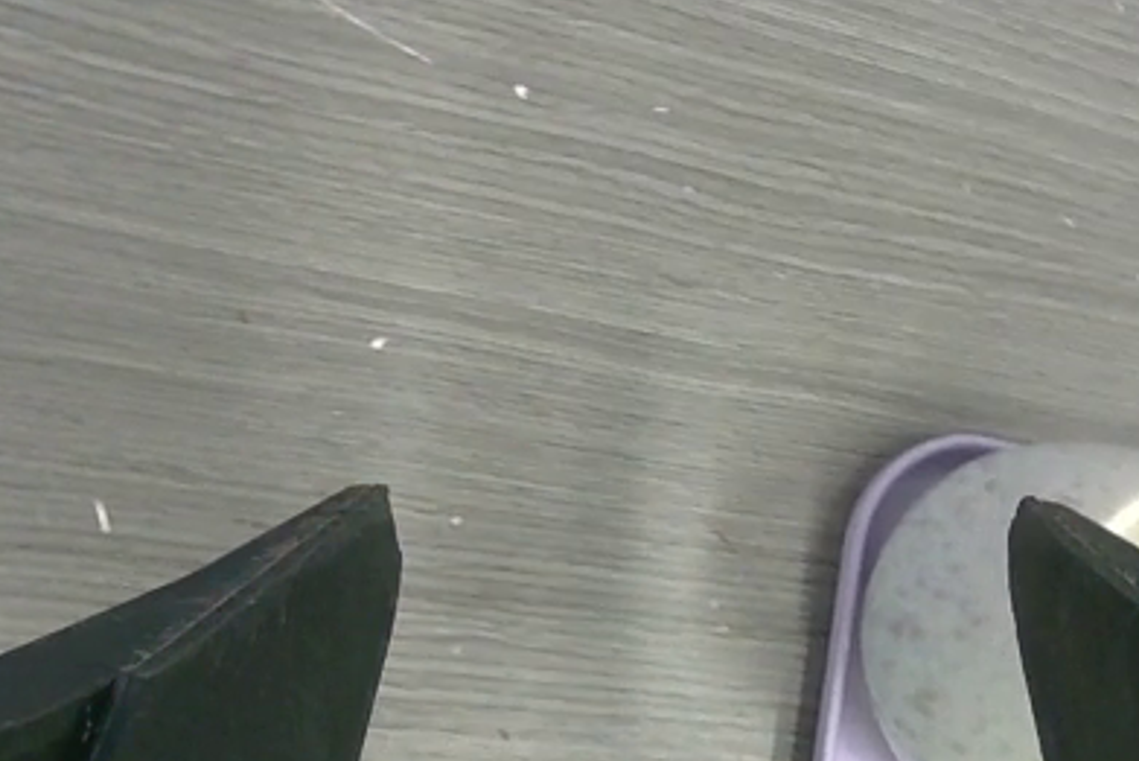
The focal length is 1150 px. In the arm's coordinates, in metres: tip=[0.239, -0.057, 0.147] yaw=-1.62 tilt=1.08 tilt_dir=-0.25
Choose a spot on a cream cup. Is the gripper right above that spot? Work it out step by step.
Cream cup: pixel (951, 660)
Where the gripper would land: (511, 535)
Gap right in the picture: about 0.080 m
Gap up in the picture: about -0.026 m
Picture right, in the arm's axes = (cos(yaw), sin(yaw)) = (cos(-1.62), sin(-1.62)) = (-0.049, -0.999)
Picture up, in the arm's axes = (-sin(yaw), cos(yaw)) = (0.999, -0.049)
Move = gap right * picture right + gap up * picture up = 0.080 * (-0.049, -0.999) + (-0.026) * (0.999, -0.049) = (-0.030, -0.079) m
New position = tip + move = (0.239, -0.057) + (-0.030, -0.079) = (0.209, -0.136) m
Distance to move = sqrt((-0.030)^2 + (-0.079)^2) = 0.085 m
Lined up (within 0.02 m)? 0.085 >= 0.02, so no
